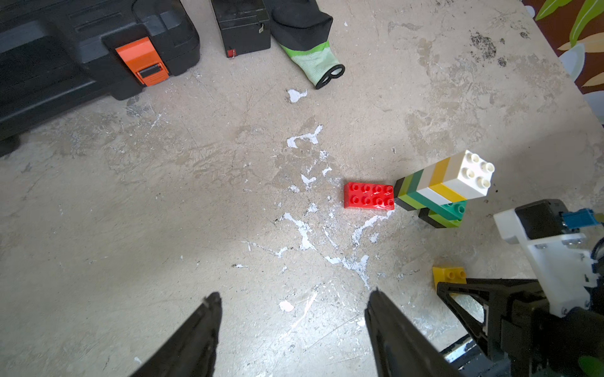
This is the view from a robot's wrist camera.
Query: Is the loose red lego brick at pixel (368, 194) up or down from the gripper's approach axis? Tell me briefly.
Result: Move the gripper down.
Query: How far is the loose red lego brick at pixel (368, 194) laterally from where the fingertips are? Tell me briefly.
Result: Estimate: 92mm right.
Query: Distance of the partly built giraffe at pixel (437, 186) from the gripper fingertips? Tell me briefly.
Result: Around 199mm, I'd say.
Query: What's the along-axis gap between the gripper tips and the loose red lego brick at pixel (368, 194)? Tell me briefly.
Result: About 184mm.
